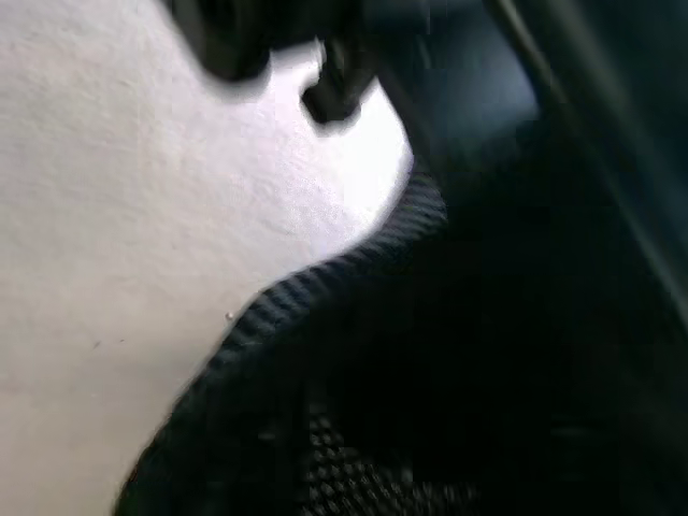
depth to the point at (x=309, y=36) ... 6.5 cm
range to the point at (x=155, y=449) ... 9.7 cm
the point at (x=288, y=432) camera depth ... 6.5 cm
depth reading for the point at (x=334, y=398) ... 6.6 cm
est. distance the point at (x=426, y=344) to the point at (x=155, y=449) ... 7.1 cm
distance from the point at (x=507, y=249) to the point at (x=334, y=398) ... 3.4 cm
